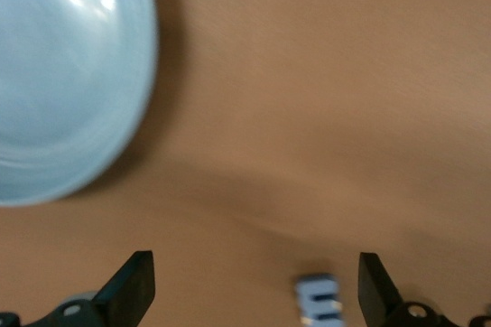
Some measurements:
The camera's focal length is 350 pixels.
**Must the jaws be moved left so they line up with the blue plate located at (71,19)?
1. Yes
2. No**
1

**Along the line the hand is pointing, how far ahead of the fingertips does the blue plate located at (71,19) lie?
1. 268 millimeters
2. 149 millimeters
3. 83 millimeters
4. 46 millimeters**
4

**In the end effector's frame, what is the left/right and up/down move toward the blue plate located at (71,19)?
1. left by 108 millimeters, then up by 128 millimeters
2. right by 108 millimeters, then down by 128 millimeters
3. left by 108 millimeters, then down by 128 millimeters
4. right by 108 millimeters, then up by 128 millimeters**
1

